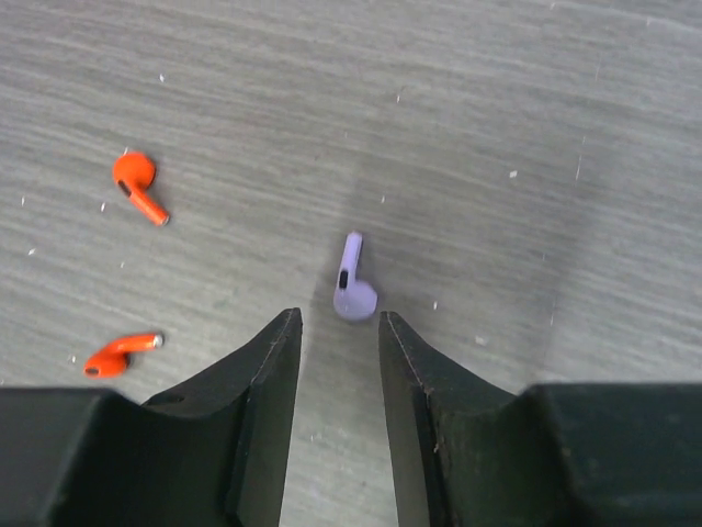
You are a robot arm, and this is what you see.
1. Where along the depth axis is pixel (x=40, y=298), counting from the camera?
19.8 cm.
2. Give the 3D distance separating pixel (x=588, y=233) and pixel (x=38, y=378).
24.3 cm.
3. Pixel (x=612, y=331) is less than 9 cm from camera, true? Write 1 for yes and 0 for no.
0
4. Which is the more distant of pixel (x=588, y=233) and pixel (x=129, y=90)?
Pixel (x=129, y=90).
